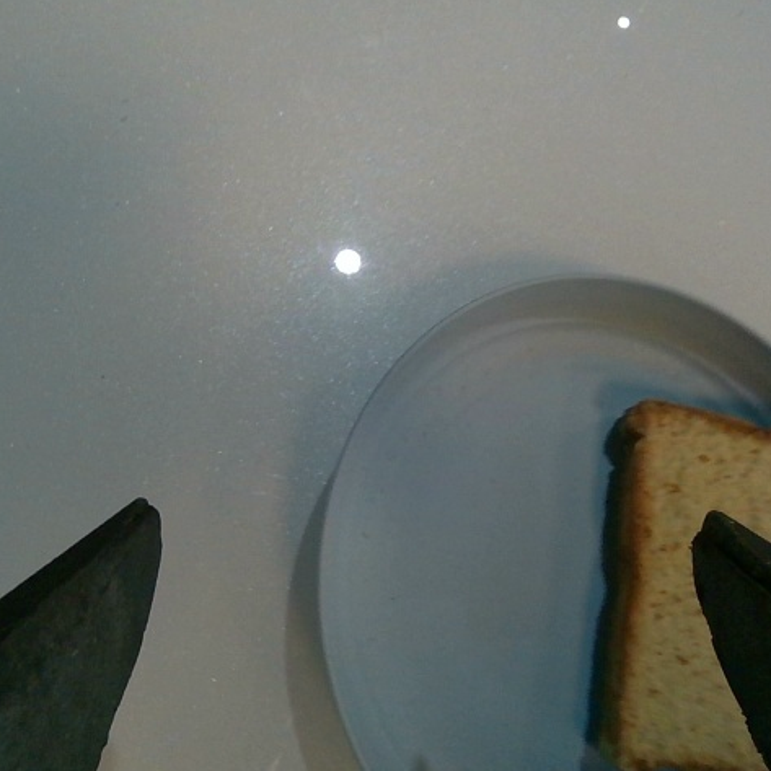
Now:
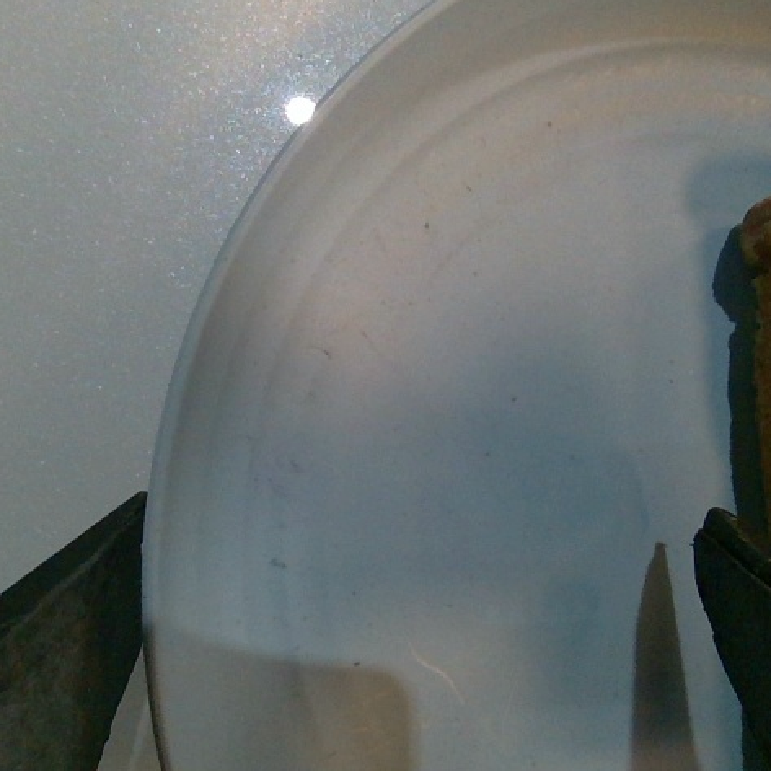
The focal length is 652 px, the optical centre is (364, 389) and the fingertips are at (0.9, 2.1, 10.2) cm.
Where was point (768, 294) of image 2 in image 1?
[628, 453]
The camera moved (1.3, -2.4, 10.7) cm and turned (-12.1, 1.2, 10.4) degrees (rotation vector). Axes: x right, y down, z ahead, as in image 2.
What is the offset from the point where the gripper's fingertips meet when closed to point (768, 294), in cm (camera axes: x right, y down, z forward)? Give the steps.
Match in image 1: (628, 453)
Lens distortion: small
Without the rotation = (628, 453) rotated by (12.1, -1.2, -10.4) degrees = (609, 268)
Shift in x = 609 - 768 = -159 px
Pixels from centre = 609 - 364 = 245 px
Depth = (focal length * move right - pixels from centre * move ahead) / shift = (652 * 1.3 - 245 * 10.7) / (-159) = (847.6 - 2621.5) / (-159) = -1773.9 / (-159) = 11.2 cm
Right of the camera = (x - centre x) * depth / focal length = (768 - 364) * 11.2 / 652 = 6.9 cm
Down from the camera = (y - centre y) * depth / focal length = (294 - 389) * 11.2 / 652 = -1.6 cm
From the fingertips = (right, down, depth) - fingertips = (6.9, -1.6, 11.2) - (0.9, 2.1, 10.2) = (6.0, -3.7, 1.0) cm
If I closed now, would that point be between the fingertips? no
